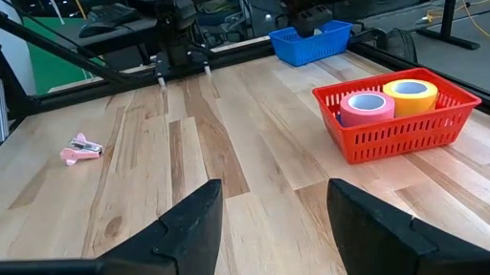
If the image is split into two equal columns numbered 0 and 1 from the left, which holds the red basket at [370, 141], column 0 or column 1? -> Column 1
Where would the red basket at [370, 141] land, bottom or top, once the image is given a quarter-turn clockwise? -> Bottom
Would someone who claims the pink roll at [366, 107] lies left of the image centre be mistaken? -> Yes
